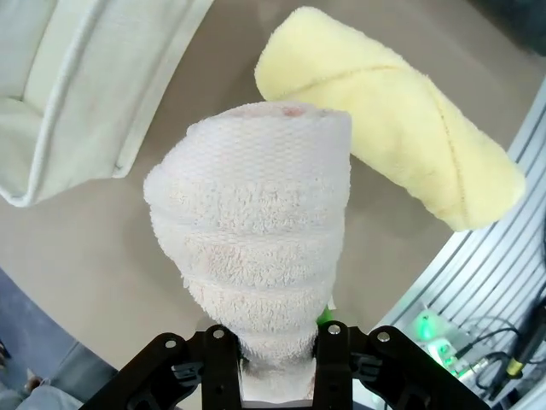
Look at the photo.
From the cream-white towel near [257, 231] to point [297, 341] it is 5 cm.
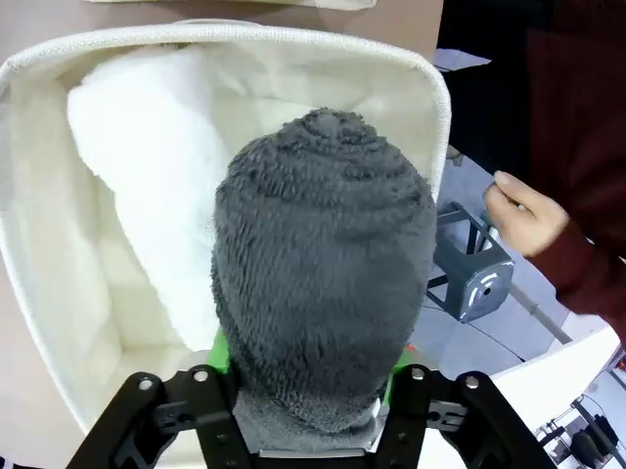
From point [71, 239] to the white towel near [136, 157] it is 9 cm.
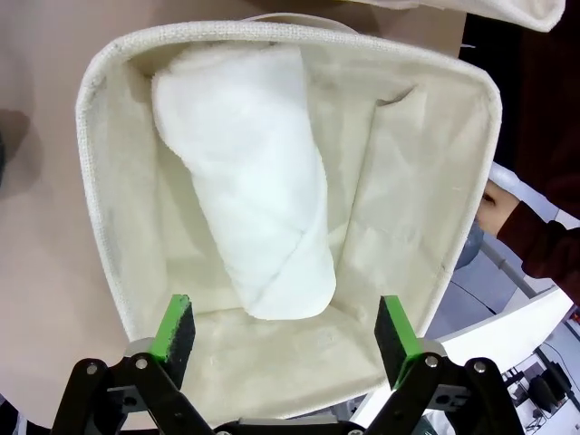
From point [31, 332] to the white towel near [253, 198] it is 31 cm.
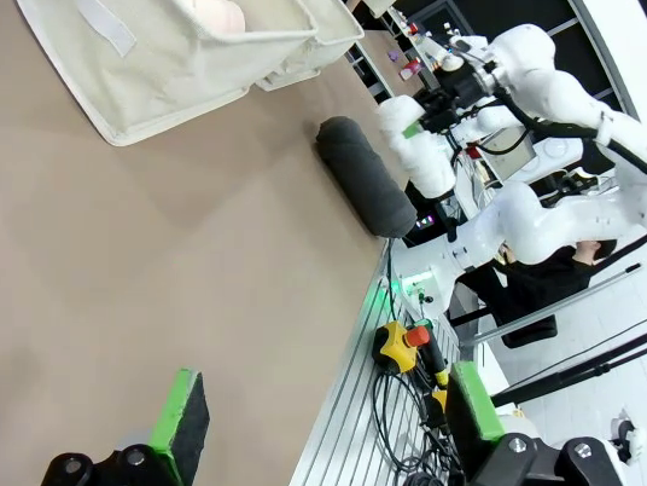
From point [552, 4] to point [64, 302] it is 475 cm.
